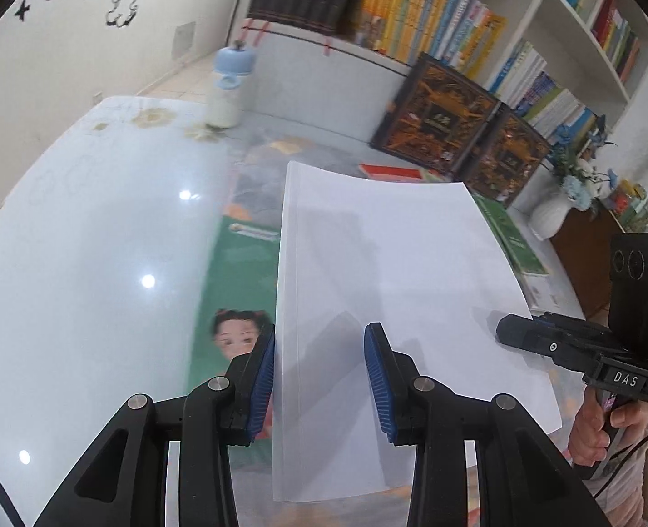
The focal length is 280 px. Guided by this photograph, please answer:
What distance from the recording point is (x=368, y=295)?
0.488 ft

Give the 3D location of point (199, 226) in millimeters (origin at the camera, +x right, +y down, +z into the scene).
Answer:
(-136, -40, 282)

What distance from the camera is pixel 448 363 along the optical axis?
134 millimetres

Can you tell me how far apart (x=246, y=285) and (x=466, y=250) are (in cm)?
18.3

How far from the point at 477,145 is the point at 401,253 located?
1.743 ft

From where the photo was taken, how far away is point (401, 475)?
3.87 inches

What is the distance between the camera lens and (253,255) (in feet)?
0.86

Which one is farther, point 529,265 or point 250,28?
point 529,265

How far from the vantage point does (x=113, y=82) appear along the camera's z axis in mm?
1196

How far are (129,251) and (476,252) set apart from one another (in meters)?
0.31

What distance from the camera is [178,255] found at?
253 mm

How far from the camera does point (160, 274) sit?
234 mm

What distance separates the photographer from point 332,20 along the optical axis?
35.5 cm

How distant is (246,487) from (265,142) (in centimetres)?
45.6

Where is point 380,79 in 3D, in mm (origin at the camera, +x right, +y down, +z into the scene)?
(108, -346, 437)

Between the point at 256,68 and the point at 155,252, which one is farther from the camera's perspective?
the point at 256,68

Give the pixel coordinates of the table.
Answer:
(75,274)

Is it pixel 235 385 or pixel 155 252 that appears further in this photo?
pixel 155 252
